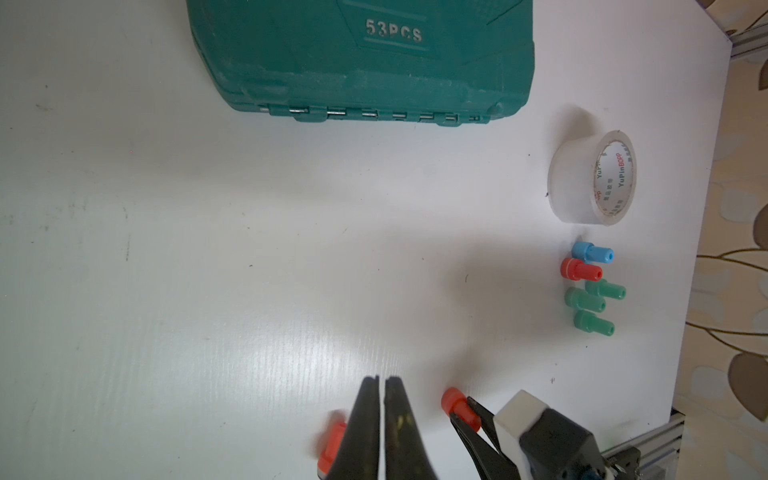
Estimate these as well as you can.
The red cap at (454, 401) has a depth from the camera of 0.269 meters.
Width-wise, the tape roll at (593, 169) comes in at 0.106 meters.
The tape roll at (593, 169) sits 0.283 meters from the camera.
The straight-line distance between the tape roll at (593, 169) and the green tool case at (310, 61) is 0.296 meters.
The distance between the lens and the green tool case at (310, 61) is 0.150 meters.
